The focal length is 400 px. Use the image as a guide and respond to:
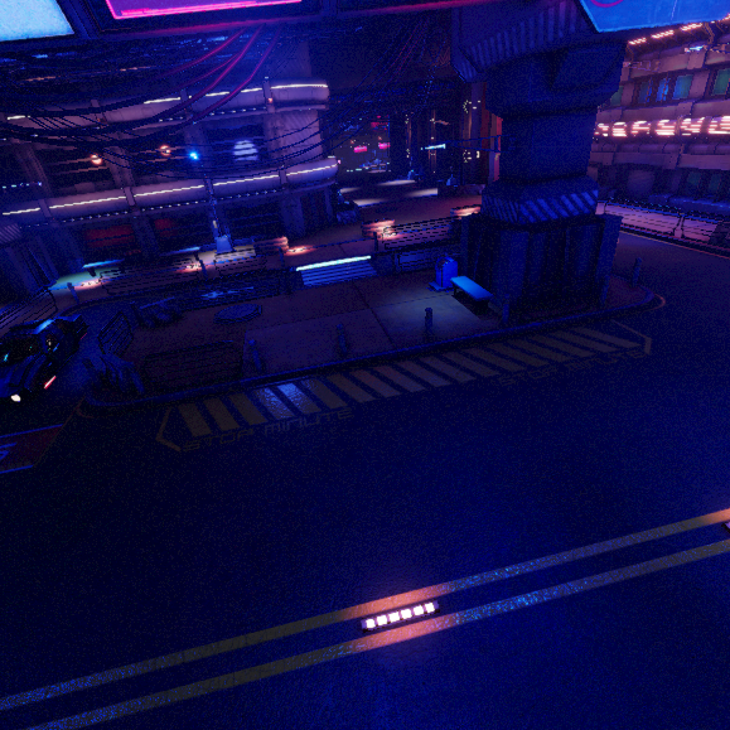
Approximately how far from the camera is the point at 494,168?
36522 mm

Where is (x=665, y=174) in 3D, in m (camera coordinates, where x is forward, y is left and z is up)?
(25.22, -18.17, 11.50)

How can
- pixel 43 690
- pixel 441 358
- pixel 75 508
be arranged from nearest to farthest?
pixel 43 690
pixel 75 508
pixel 441 358

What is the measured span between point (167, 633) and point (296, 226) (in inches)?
1072

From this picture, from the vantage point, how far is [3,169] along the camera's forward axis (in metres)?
24.6

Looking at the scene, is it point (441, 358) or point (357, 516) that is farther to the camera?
point (441, 358)

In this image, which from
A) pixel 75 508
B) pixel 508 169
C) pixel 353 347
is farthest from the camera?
pixel 508 169

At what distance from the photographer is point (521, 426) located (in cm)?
949

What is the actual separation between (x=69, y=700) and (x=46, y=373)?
10.6 metres

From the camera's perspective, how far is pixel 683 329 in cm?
1268

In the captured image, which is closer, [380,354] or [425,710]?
[425,710]

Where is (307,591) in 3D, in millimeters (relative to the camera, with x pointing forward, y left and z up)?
(6463, 951, -3715)

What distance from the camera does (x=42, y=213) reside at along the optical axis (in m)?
25.1

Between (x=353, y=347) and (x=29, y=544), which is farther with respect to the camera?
(x=353, y=347)

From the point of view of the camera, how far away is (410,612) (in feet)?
19.6

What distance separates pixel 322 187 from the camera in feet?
95.1

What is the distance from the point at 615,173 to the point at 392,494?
30.4 m

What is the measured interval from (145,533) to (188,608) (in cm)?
212

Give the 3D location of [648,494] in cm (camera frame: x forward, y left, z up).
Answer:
(750, -524, -241)

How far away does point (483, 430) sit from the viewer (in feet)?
31.2

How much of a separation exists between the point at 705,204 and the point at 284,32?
76.6 ft

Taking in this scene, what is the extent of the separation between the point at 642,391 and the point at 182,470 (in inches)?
448

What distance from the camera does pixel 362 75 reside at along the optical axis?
3279 centimetres
